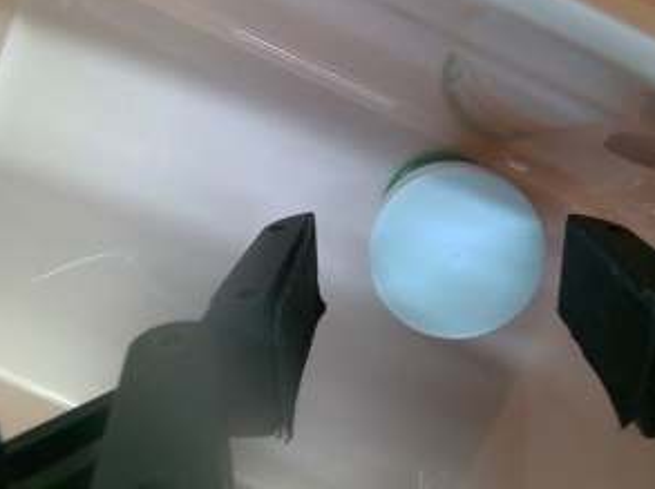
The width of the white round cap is 4 centimetres.
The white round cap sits 11 centimetres from the camera.
